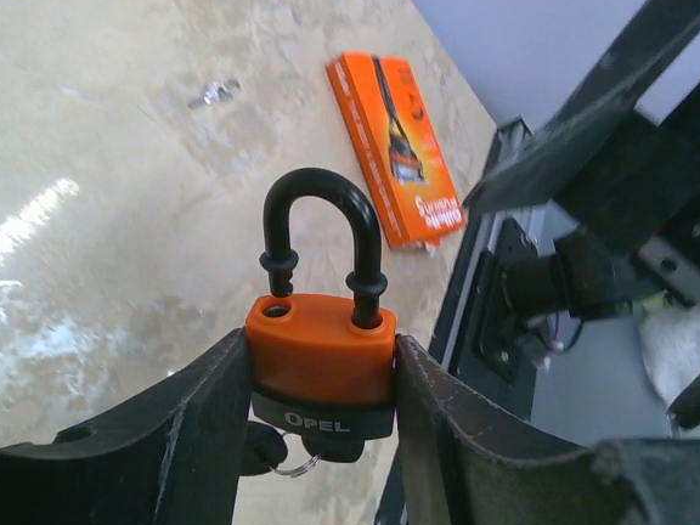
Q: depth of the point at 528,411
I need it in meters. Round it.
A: 0.50
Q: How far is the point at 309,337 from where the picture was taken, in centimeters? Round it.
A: 13
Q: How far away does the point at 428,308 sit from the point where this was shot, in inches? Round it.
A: 17
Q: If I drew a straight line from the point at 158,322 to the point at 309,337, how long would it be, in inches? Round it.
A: 7
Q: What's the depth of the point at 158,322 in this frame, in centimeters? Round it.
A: 27
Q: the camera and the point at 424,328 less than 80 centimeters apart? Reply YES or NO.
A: YES.
